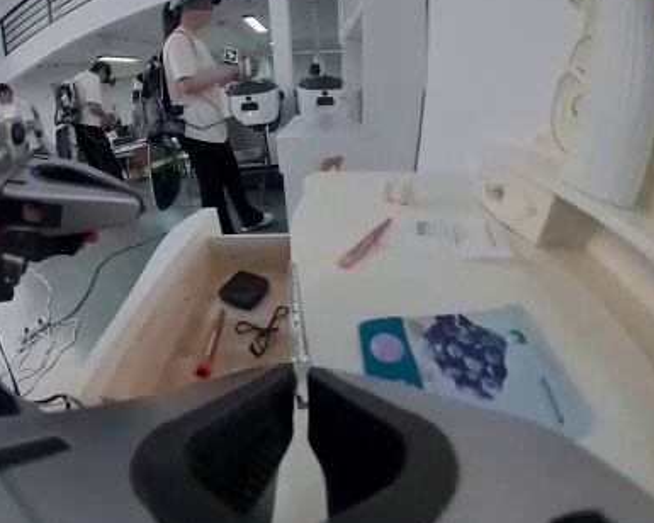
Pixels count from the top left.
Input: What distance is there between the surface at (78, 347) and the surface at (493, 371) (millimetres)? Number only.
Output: 1625
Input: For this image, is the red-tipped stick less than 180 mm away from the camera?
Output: No.
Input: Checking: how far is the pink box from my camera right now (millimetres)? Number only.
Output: Not found.
